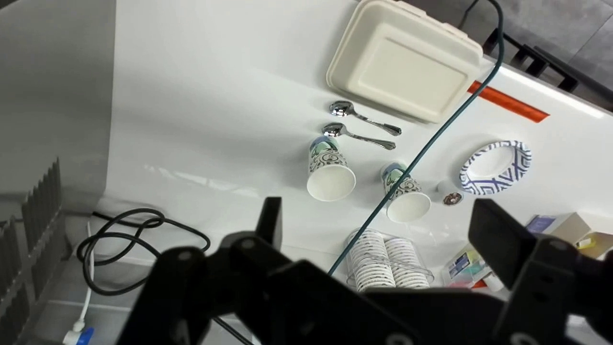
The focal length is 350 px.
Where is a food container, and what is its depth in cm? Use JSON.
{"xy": [407, 72], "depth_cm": 53.8}
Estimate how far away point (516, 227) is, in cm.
12.8
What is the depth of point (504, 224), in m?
0.133
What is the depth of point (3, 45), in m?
0.289
